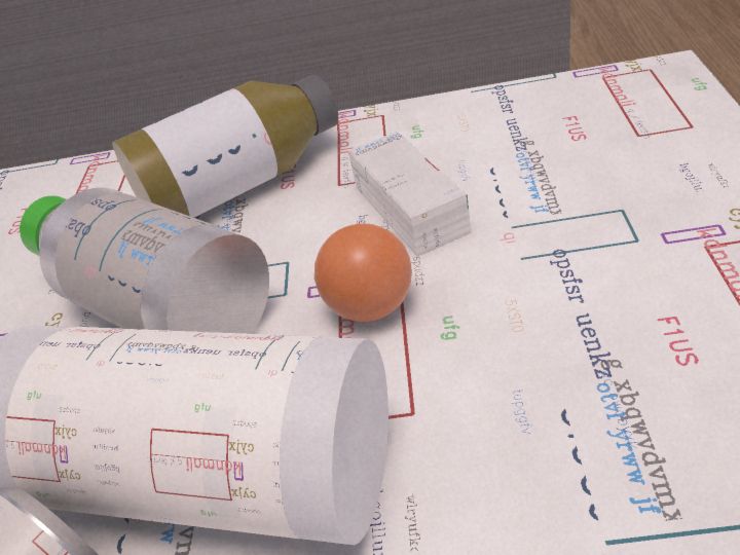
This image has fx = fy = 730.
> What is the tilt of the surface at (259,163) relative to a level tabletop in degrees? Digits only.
83
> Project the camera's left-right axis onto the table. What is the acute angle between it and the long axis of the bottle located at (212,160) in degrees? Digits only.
34
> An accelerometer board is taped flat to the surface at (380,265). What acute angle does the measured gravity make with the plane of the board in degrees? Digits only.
40
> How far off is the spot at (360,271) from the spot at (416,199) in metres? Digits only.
0.06
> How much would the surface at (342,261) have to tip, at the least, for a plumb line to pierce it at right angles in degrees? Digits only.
36
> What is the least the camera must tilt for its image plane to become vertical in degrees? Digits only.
41
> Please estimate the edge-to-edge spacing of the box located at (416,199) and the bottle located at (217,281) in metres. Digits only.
0.06
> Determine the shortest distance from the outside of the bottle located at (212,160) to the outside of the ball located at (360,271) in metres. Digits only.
0.08
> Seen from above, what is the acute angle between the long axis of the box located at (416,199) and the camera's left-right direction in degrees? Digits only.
65
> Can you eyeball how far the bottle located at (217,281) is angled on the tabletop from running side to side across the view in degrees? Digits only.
36
